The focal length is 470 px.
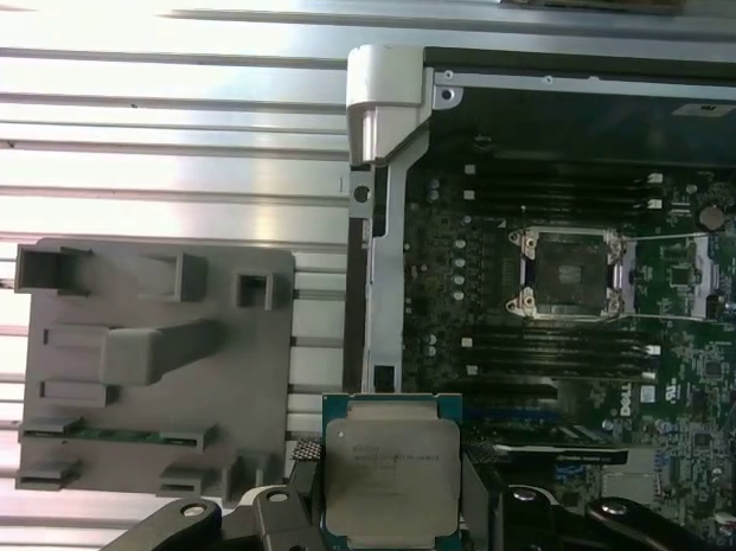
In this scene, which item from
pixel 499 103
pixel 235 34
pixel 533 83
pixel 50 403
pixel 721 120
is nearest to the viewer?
pixel 533 83

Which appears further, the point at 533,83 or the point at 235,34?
the point at 235,34

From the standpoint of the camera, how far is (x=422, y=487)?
0.14 meters

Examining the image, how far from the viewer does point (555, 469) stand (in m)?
0.37

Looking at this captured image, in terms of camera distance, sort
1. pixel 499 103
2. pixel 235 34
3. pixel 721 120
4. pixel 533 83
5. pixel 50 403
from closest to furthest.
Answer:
pixel 533 83 → pixel 499 103 → pixel 721 120 → pixel 50 403 → pixel 235 34

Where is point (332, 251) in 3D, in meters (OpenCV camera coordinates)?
(-0.030, -0.020, 0.398)

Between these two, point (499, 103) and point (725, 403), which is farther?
point (725, 403)

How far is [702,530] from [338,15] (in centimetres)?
52.6

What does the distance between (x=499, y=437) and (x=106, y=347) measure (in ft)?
0.83

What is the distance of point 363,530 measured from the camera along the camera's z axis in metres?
0.14

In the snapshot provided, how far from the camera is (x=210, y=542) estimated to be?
9.4 centimetres

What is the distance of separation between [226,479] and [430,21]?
409mm

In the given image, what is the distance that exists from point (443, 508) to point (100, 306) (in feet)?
1.15

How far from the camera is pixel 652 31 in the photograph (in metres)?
0.41

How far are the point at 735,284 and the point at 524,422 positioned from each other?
0.21m

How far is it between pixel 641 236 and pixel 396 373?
0.902 feet

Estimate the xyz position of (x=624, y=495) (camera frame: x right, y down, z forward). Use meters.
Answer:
(0.206, 0.177, 0.372)

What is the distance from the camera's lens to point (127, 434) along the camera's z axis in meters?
0.38

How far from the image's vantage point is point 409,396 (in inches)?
6.09

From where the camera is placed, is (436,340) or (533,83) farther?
(436,340)

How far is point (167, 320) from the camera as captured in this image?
38.6 centimetres

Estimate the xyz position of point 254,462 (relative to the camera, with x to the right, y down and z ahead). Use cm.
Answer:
(-9.2, 15.1, 37.4)

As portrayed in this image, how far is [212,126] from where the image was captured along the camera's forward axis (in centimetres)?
40.0
